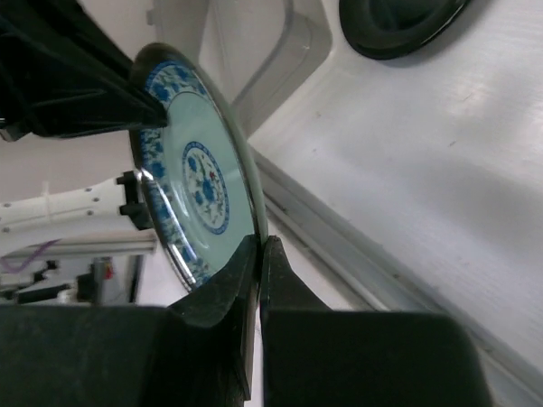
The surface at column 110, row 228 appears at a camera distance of 19.7 inches.
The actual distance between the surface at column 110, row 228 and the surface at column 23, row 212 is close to 4.2 inches.
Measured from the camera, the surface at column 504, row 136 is 9.5 inches away.
